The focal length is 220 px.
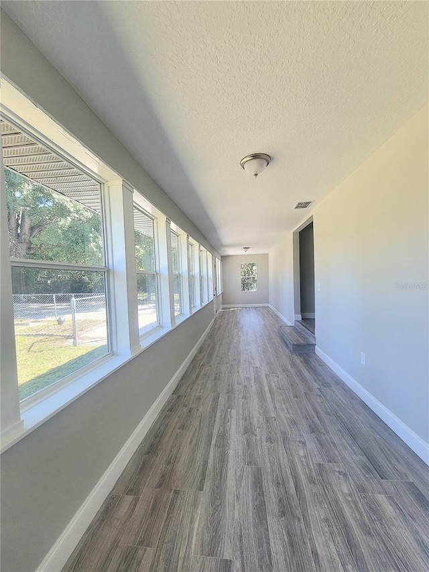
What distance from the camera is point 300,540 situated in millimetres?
1110

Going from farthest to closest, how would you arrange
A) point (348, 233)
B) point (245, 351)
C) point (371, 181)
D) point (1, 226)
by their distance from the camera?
point (245, 351) → point (348, 233) → point (371, 181) → point (1, 226)

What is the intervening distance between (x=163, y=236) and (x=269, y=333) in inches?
147

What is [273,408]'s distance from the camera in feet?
7.42

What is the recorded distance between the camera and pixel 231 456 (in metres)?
1.66

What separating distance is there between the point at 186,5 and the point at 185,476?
2.52m

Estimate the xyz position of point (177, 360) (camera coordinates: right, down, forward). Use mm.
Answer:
(-508, 1035, 3043)

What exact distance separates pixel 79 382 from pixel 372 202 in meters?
2.83

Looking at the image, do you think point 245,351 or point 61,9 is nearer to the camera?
point 61,9

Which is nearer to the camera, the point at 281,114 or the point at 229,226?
the point at 281,114

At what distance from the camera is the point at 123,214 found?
174 cm

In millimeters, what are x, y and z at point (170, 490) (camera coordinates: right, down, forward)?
(-281, 1308, 1400)

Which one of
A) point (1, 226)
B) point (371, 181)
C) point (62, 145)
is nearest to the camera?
point (1, 226)

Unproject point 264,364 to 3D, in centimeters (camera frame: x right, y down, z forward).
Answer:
(79, 124, 345)

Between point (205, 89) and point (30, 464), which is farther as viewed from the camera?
point (205, 89)

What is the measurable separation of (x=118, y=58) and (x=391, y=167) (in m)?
2.10

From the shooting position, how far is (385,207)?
6.35 ft

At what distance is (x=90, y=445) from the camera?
1290 millimetres

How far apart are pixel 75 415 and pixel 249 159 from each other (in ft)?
7.50

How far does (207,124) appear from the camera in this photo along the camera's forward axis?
157 cm

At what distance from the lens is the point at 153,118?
58.6 inches

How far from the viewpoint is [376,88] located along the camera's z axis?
1.31m

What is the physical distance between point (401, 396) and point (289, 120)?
91.3 inches
